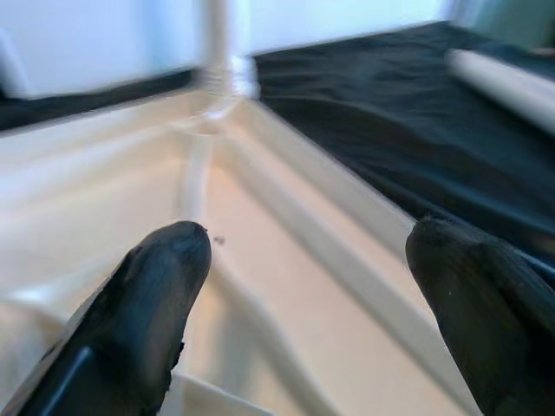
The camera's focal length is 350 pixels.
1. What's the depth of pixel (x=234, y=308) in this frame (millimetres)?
227 mm
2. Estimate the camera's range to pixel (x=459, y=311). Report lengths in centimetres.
7.8 cm
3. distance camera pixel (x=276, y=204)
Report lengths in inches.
11.8 in
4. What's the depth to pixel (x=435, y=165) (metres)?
0.368 m
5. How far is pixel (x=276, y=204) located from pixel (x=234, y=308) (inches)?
4.0 in
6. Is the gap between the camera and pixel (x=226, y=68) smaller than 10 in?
Nope
